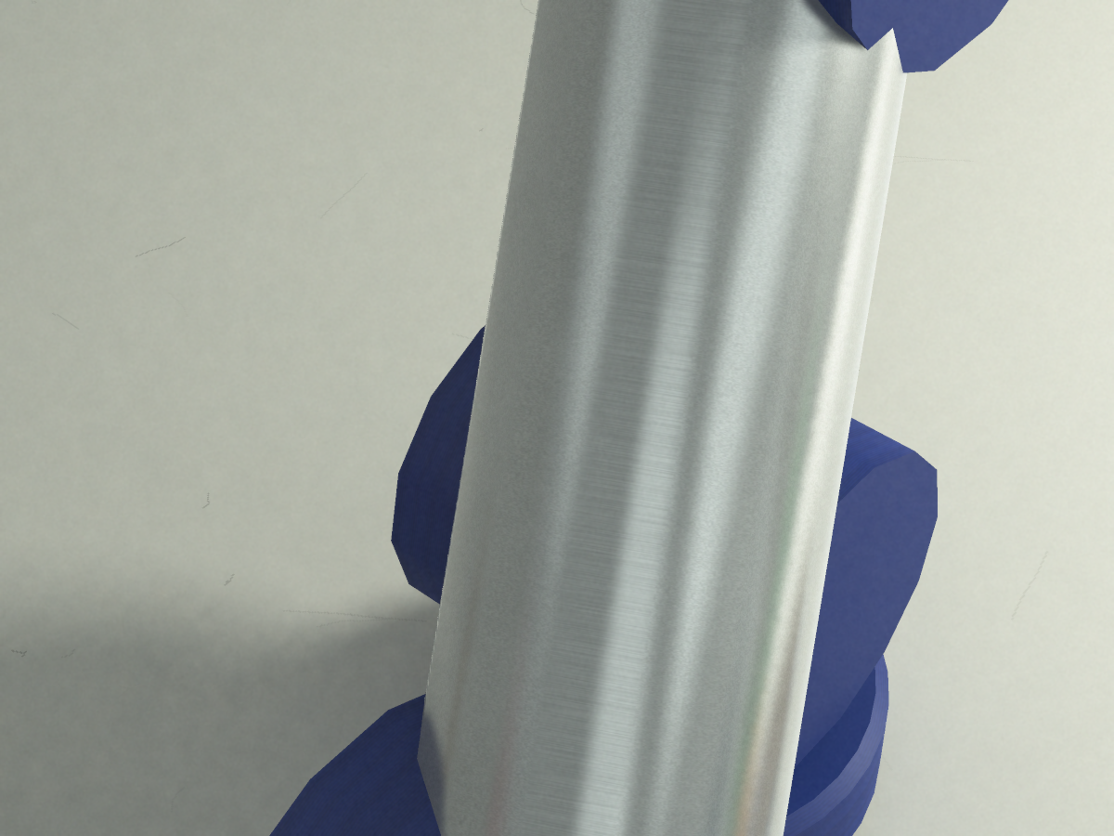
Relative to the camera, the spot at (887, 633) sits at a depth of 548 mm.
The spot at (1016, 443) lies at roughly 684 mm from the camera.
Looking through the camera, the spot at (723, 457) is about 371 mm away.
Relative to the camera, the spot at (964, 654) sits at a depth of 619 mm.
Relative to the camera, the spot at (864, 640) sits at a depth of 535 mm.
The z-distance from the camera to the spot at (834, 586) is 498 mm.
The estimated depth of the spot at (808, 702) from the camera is 522 mm.
